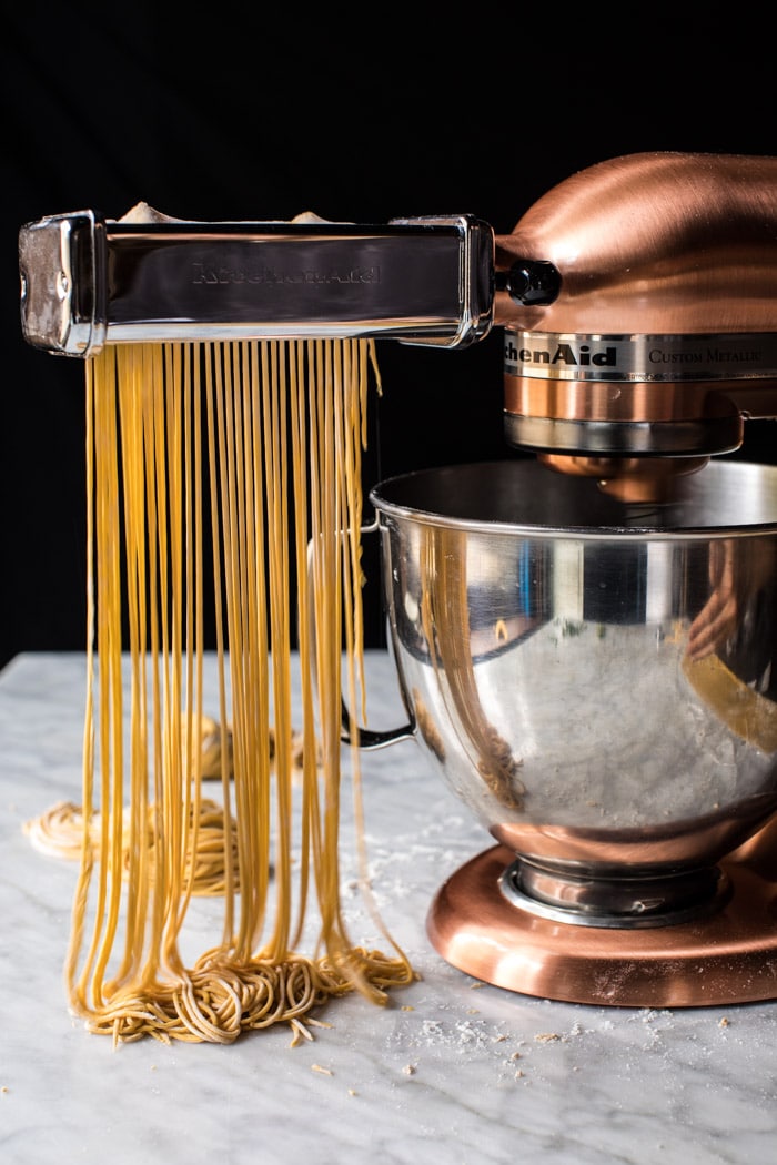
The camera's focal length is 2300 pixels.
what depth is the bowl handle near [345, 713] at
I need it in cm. 113.4
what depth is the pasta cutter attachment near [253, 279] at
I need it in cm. 94.2
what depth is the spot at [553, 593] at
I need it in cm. 100.9
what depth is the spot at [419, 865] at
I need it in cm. 121.6
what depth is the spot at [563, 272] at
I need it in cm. 101.1
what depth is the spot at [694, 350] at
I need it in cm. 101.0
